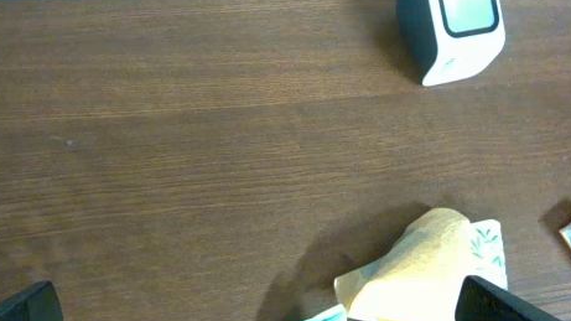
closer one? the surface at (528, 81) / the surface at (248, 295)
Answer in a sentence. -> Pretty sure it's the surface at (248, 295).
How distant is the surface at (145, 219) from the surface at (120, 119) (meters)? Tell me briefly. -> Estimated: 0.103 m.
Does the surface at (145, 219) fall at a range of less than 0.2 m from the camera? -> no
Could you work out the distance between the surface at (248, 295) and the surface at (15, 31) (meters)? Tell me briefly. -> About 0.351 m, straight-line.
